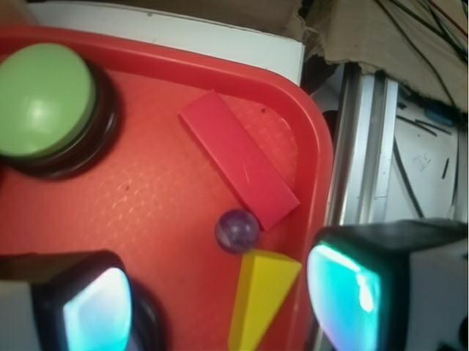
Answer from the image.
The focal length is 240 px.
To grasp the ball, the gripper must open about 26 millimeters.
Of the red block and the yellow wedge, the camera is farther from the red block.
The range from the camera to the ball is 135 millimeters.
